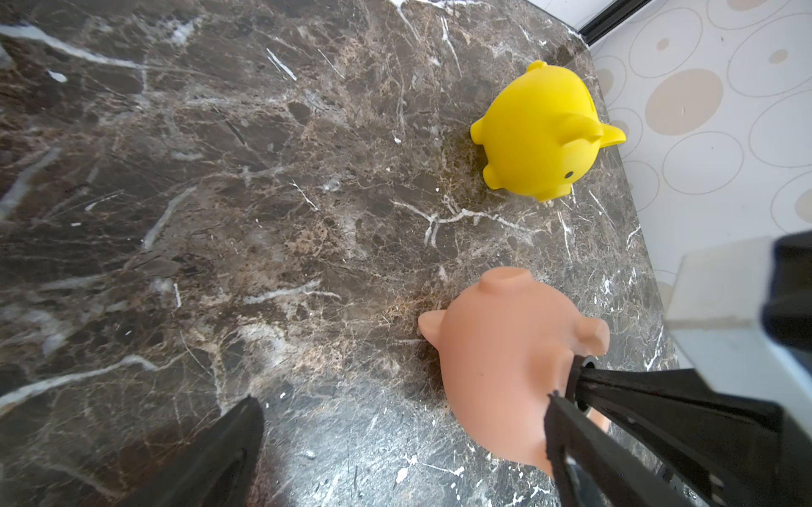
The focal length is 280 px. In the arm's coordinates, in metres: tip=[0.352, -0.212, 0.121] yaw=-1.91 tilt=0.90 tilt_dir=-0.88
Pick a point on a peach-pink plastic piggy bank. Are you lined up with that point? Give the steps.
Peach-pink plastic piggy bank: at (508, 335)
Spot straight below the gripper: (310, 377)
Error right in the picture ≈ 0.090 m
Error up in the picture ≈ 0.023 m
Picture right, in the arm's axes = (cos(yaw), sin(yaw)) = (cos(-1.91), sin(-1.91)) = (-0.333, -0.943)
Picture up, in the arm's axes = (-sin(yaw), cos(yaw)) = (0.943, -0.333)
Move = error right * picture right + error up * picture up = 0.090 * (-0.333, -0.943) + 0.023 * (0.943, -0.333) = (-0.008, -0.093) m
Target = tip + move = (0.352, -0.212) + (-0.008, -0.093) = (0.344, -0.305) m
Length of the move = sqrt((-0.008)^2 + (-0.093)^2) = 0.093 m
Lined up (within 0.02 m)? 0.093 >= 0.02, so no
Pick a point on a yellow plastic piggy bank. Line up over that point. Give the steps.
Yellow plastic piggy bank: at (542, 134)
Spot straight below the gripper: (310, 377)
Error right in the picture ≈ 0.167 m
Error up in the picture ≈ 0.185 m
Picture right, in the arm's axes = (cos(yaw), sin(yaw)) = (cos(-1.91), sin(-1.91)) = (-0.333, -0.943)
Picture up, in the arm's axes = (-sin(yaw), cos(yaw)) = (0.943, -0.333)
Move = error right * picture right + error up * picture up = 0.167 * (-0.333, -0.943) + 0.185 * (0.943, -0.333) = (0.119, -0.219) m
Target = tip + move = (0.352, -0.212) + (0.119, -0.219) = (0.471, -0.431) m
Length of the move = sqrt(0.119^2 + (-0.219)^2) = 0.249 m
Lined up before moving (within 0.02 m)? 0.249 >= 0.02, so no
